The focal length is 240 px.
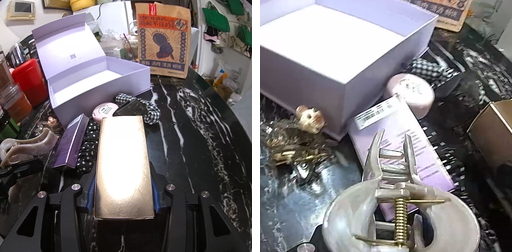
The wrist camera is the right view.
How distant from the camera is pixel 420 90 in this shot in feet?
0.75

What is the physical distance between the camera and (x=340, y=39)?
11.83 inches

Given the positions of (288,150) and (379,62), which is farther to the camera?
(379,62)

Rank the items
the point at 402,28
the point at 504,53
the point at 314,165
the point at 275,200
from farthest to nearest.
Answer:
the point at 504,53 > the point at 402,28 > the point at 314,165 > the point at 275,200

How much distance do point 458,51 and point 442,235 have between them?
1.164 feet

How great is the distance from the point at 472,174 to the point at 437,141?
0.05 metres

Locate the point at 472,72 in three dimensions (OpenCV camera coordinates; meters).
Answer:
(0.130, -0.083, 0.334)

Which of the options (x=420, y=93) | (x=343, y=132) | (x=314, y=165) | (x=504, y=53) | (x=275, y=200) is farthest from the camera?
(x=504, y=53)

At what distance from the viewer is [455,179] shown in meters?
0.17

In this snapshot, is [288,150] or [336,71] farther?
[336,71]

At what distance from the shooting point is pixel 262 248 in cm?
12.3

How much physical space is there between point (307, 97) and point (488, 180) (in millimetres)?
179

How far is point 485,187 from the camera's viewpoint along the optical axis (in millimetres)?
198

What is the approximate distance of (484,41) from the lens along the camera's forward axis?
1.470ft

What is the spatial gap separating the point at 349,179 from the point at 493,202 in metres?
0.13

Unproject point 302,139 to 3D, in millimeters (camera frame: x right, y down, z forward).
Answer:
(-62, 10, 167)

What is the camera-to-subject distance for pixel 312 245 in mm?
76

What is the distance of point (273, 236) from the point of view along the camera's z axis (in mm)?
131

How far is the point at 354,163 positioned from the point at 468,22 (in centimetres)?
205.3

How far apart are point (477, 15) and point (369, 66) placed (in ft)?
7.23

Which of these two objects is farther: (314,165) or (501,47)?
(501,47)

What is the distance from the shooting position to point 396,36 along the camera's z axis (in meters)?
0.34

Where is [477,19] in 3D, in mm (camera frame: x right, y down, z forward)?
(793, -936, 1790)
